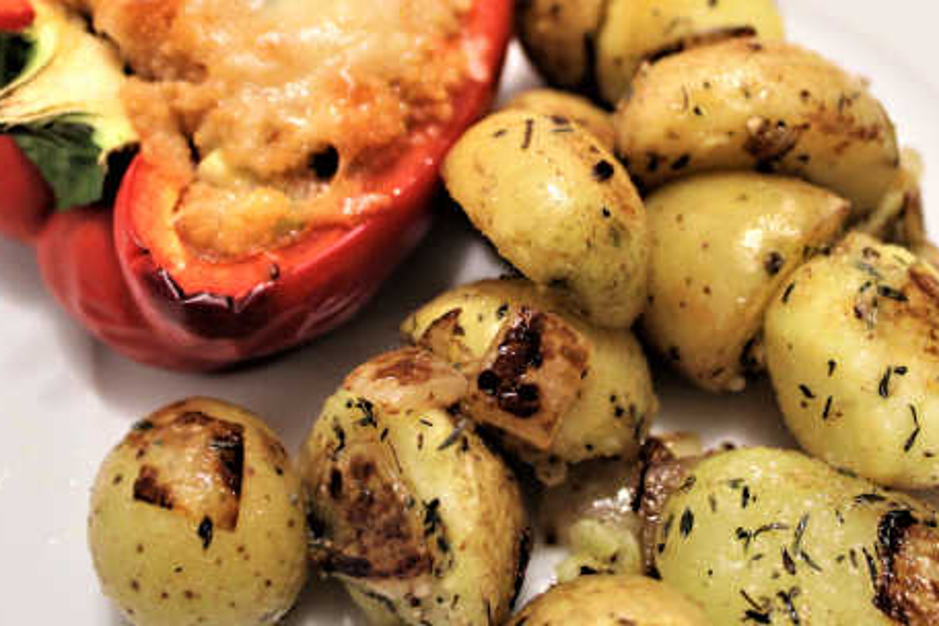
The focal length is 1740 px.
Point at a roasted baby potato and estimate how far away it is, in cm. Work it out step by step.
Location: (758, 120)
Edge pixels: (620, 103), (894, 138)
Apparent size = sqrt((894 - 620)^2 + (138 - 103)^2) = 276 px
True size: about 4.2 cm
Distance from the camera = focal length * true size / apparent size = 1740 * 4.2 / 276 = 26.5 cm
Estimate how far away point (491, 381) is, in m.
0.243
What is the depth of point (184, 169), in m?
0.270
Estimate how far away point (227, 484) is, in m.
0.237
